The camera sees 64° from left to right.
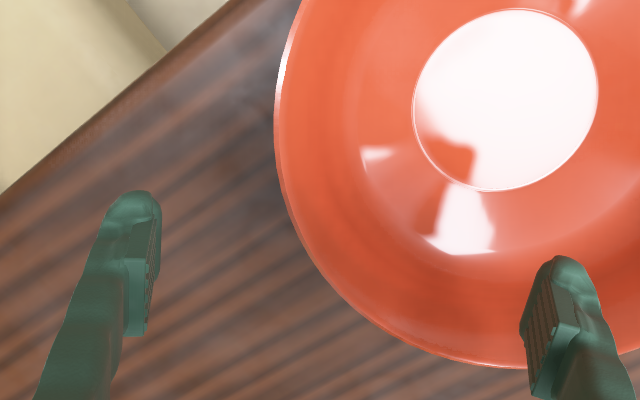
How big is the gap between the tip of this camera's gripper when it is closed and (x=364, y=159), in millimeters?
59

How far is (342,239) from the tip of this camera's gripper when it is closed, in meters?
0.026

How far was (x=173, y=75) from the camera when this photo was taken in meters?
0.228

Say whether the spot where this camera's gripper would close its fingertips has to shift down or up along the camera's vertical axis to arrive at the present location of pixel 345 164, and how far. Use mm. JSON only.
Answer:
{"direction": "up", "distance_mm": 37}

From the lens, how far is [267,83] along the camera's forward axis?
0.745 ft

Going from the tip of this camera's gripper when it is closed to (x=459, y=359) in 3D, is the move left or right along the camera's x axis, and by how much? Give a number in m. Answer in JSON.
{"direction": "right", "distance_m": 0.045}

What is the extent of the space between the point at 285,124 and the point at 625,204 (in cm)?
15.4

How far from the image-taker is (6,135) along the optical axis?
2.554ft

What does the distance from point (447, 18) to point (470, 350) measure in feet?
0.434

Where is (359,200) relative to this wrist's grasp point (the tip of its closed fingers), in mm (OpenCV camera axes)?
(8, -22, 43)

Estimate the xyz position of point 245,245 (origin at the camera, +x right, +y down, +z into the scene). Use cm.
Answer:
(-3.8, 2.3, 25.7)

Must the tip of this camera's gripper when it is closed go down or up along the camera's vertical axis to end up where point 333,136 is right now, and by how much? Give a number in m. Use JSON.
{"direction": "up", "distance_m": 0.048}

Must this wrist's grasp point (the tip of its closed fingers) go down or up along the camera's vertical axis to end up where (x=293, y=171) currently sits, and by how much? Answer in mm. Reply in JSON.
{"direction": "up", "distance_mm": 32}

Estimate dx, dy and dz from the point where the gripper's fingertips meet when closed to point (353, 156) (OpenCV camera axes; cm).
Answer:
(0.6, -4.1, 4.1)

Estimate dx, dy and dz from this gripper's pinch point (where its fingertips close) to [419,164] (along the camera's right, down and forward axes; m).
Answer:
(0.036, -0.038, 0.052)

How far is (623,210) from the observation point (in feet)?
0.718

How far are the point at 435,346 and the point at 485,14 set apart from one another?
13.4 centimetres

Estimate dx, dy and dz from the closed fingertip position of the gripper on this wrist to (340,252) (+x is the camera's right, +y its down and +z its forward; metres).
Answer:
(-0.001, -0.002, 0.020)

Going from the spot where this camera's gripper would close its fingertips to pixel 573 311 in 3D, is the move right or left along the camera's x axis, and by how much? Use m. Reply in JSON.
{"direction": "right", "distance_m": 0.062}

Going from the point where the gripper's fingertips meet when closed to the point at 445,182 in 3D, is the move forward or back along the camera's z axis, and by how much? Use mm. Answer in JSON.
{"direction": "forward", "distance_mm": 56}
